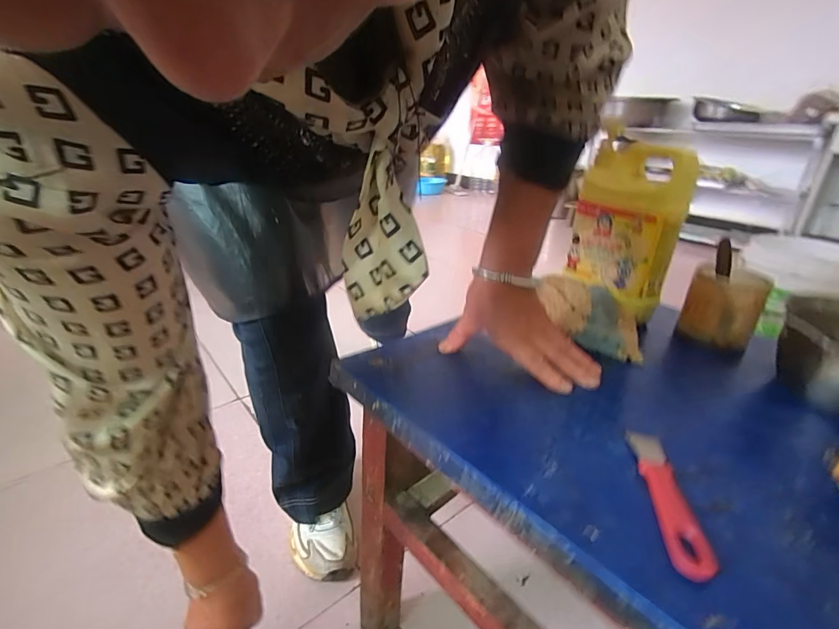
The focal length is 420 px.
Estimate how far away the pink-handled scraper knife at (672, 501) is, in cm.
30.3
